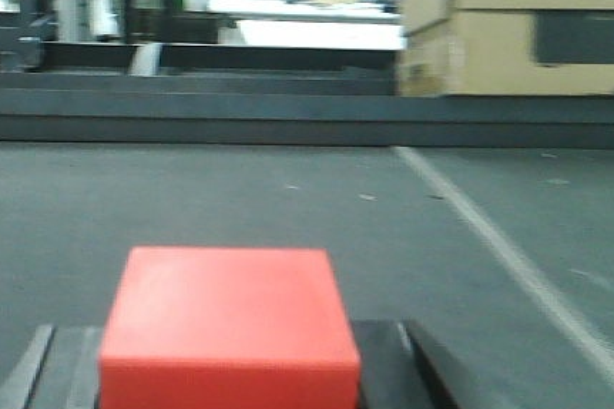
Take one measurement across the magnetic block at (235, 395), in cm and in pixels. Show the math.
True size ≈ 3.3 cm
Edges: (100, 395), (359, 395)
Size in the image = 359 − 100 = 259 px
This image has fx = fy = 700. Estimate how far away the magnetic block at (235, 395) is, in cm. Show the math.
Depth = focal length × true size / size in the image = 700 × 3.3 / 259 = 8.9 cm
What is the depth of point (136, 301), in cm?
9.9
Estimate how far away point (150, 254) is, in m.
0.12
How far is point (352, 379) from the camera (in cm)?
8.9
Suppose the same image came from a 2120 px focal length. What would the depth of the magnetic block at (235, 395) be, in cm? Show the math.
Depth = focal length × true size / size in the image = 2120 × 3.3 / 259 = 27.0 cm
